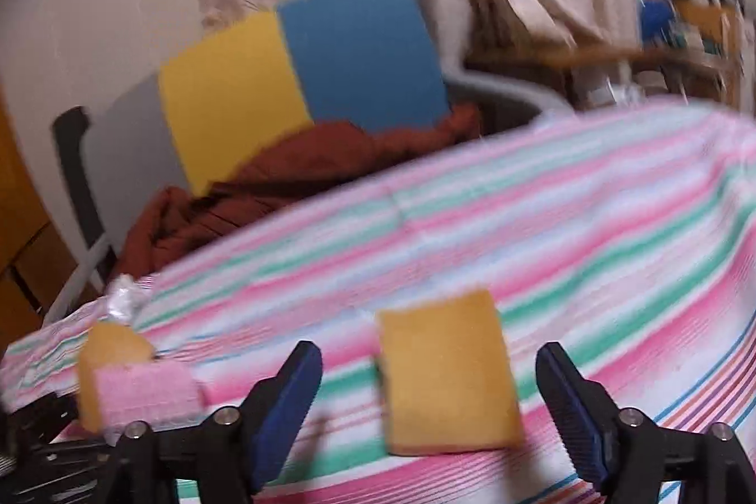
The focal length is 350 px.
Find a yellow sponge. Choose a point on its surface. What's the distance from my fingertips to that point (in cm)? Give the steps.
Where the fingertips would meet: at (429, 347), depth ≈ 12.9 cm
Yellow sponge: at (446, 367), depth ≈ 13.5 cm
Ahead = object depth - fingertip depth = 13.5 - 12.9 = 0.6 cm
Right of the fingertips ≈ 0.7 cm
Down from the fingertips ≈ 1.0 cm
Total distance = √(ahead² + right² + down²) = √(0.6² + 0.7² + 1.0²) = 1.4 cm
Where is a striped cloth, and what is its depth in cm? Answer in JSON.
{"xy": [696, 255], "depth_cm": 17.8}
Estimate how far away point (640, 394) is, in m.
0.126
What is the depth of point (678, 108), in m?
0.387
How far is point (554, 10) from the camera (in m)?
0.872
